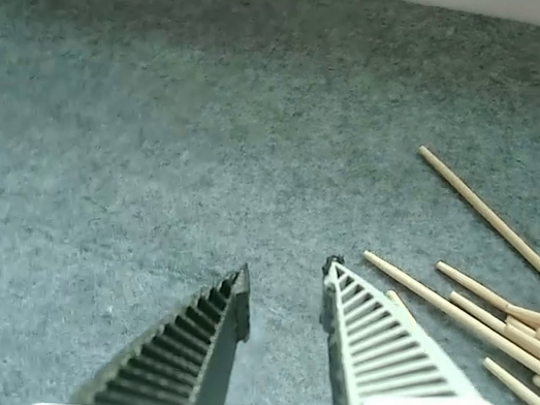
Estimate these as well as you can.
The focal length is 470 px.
Question: What's the range from the camera to the spot at (434, 395) (inches)? Round it.
Answer: 3 in

Question: Can you measure the spot at (517, 55) to the spot at (491, 103) (inches)? Round it.
Answer: 2 in

Question: I'm wondering how far the spot at (122, 210) is from the spot at (410, 247). In inches, please. Round it.
Answer: 7 in

Question: how far is it the spot at (434, 395) to the spot at (166, 294)
In inches, please. Round it.
Answer: 8 in

Question: So how far away from us is the spot at (166, 294) in this picture (inches)? Round it.
Answer: 10 in

Question: How far away from the viewer does the spot at (122, 210) sit (inches)? Round it.
Answer: 12 in

Question: Depth to the spot at (517, 55), please. In inches, please. Round it.
Answer: 14 in

Question: What's the depth of the spot at (491, 103) in this frame (inches)? Round it.
Answer: 13 in

